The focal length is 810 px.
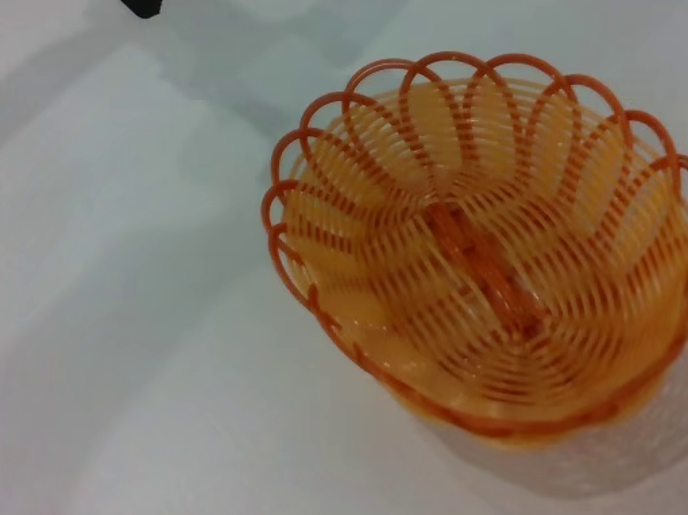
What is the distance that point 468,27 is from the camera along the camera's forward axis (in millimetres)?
456

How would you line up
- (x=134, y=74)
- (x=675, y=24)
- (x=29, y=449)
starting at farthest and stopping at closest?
(x=134, y=74) → (x=675, y=24) → (x=29, y=449)

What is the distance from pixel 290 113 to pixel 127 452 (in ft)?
0.67

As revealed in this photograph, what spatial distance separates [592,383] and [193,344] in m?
0.17

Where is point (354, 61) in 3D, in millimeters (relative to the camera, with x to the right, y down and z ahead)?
(6, -111, 463)

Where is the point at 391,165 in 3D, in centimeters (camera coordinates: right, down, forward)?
(2.0, -3.9, 34.6)

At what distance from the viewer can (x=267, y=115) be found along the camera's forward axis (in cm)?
44.9

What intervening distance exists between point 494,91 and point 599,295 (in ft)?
0.32

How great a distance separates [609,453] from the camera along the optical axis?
0.27 meters

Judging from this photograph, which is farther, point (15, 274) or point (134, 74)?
point (134, 74)

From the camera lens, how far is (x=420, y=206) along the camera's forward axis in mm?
330

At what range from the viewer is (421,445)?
29.1 centimetres

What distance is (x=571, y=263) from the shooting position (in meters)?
0.29

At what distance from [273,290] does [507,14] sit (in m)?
0.22

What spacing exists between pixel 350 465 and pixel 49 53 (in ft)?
1.29

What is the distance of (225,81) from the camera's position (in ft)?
1.58

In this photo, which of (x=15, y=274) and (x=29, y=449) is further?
(x=15, y=274)

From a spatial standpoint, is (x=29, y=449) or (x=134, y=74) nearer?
(x=29, y=449)

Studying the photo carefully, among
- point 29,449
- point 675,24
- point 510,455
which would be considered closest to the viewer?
point 510,455

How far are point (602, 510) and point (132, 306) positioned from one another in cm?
22.0

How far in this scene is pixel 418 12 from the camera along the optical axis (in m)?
0.48

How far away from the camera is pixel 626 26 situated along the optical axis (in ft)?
1.38

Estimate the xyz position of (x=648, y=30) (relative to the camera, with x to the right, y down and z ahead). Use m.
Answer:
(0.155, -0.116, 0.415)
